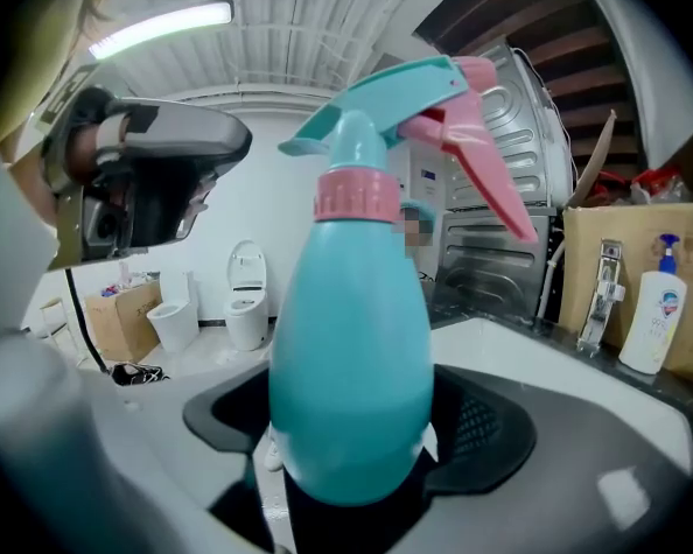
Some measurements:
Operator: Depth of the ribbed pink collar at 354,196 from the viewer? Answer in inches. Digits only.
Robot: 2.5
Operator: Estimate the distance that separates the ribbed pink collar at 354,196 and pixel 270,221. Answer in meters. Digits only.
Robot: 2.058
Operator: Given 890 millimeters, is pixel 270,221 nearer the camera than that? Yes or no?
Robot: no
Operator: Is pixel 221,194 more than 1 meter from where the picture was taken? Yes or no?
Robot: yes
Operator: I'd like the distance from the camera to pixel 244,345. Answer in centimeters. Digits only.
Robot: 140.5
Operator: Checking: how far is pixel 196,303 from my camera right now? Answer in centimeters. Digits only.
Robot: 154.2
